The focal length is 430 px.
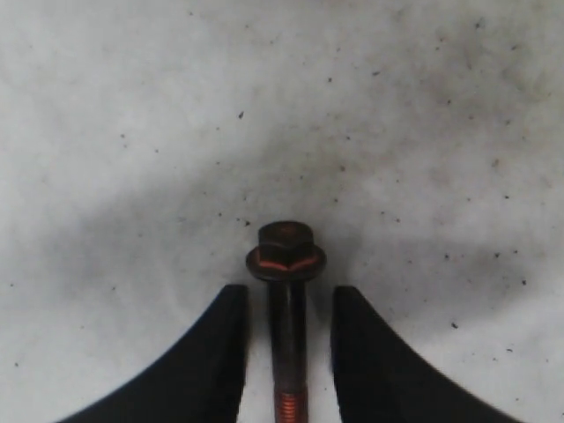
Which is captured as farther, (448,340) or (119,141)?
(448,340)

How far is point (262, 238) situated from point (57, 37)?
65 millimetres

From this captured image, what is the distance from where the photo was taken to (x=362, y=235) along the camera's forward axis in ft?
0.39

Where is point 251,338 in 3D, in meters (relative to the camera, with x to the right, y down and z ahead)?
(-0.009, 0.041, 0.122)

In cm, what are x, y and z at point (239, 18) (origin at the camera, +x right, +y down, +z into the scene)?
(-1.0, -3.9, 9.8)

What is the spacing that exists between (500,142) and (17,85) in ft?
0.39

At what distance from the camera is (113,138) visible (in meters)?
0.10

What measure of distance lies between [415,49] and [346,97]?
20 mm

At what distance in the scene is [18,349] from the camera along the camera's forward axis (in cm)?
11.6

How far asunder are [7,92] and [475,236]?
12.2 cm

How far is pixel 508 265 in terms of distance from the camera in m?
0.13

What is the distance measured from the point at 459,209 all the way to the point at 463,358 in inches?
1.92

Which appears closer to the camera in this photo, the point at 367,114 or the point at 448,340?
the point at 367,114

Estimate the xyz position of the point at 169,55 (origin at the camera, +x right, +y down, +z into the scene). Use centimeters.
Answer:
(-2.6, -3.1, 9.9)

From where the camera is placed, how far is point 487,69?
0.11 meters

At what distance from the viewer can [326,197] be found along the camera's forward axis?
0.11 metres

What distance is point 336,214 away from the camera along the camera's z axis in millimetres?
115

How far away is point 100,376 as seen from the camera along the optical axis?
0.399 ft

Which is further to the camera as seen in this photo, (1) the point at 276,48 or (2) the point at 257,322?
(2) the point at 257,322

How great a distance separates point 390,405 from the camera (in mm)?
65
